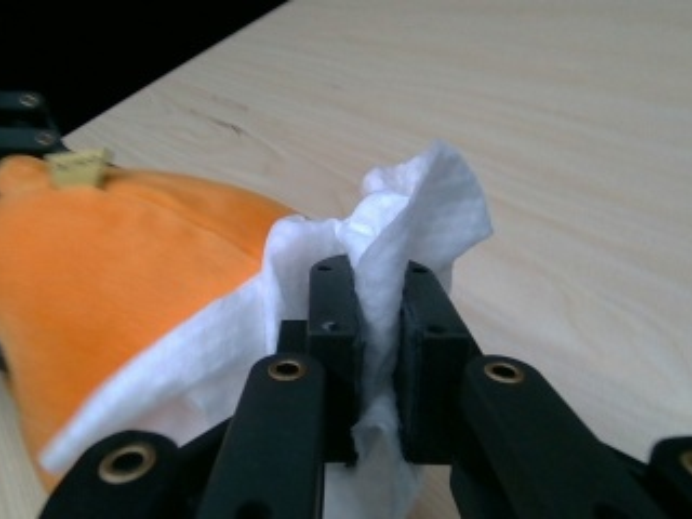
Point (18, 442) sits 0.213 m from the camera.
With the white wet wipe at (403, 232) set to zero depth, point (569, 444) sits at -0.039 m.
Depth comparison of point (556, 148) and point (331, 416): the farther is point (556, 148).
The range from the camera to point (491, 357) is 0.072 m.
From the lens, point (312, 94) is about 0.383 m away.
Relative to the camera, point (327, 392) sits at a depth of 0.069 m.
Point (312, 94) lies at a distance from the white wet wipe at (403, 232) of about 0.320 m.
